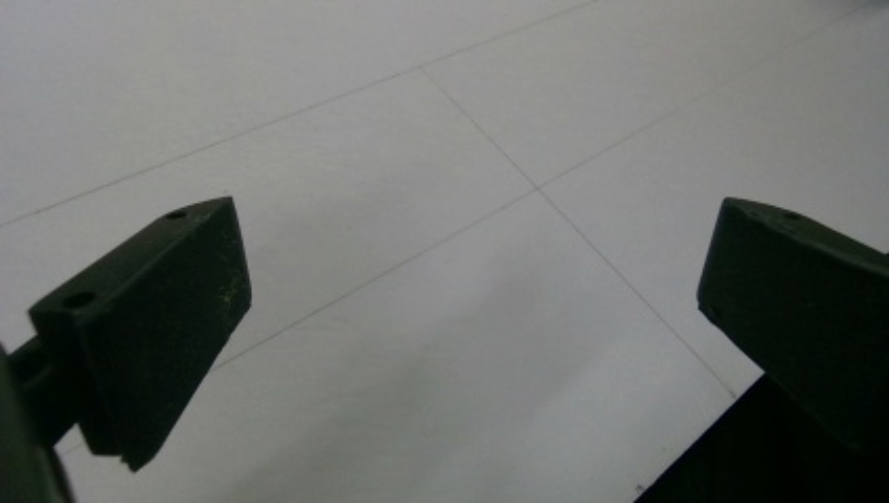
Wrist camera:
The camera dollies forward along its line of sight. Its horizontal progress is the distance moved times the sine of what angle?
approx. 31°
